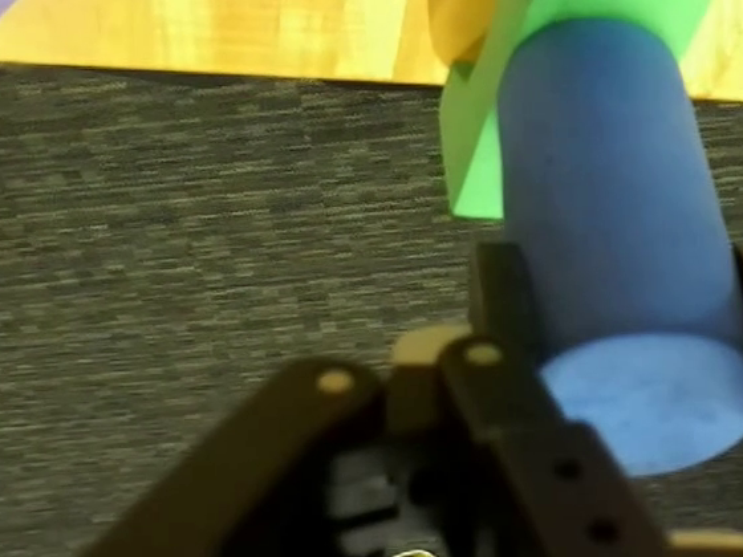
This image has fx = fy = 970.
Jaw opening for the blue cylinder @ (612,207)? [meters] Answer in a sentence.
The true width of the blue cylinder @ (612,207) is 0.034 m.

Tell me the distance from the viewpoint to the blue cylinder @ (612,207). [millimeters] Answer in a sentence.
The blue cylinder @ (612,207) is at a depth of 158 mm.

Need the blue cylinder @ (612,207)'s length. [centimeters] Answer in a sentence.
The overall length of the blue cylinder @ (612,207) works out to 8.6 cm.

